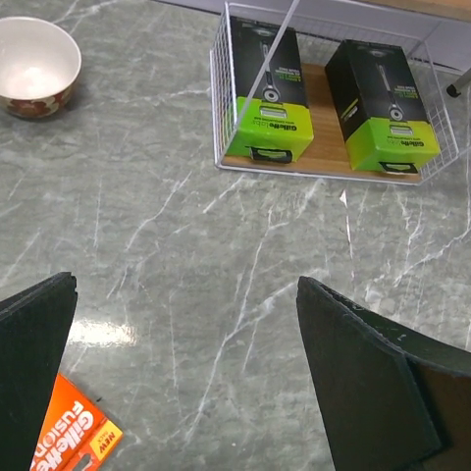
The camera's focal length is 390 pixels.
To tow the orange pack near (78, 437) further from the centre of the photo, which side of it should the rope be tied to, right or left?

left

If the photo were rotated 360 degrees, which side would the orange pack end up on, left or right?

left

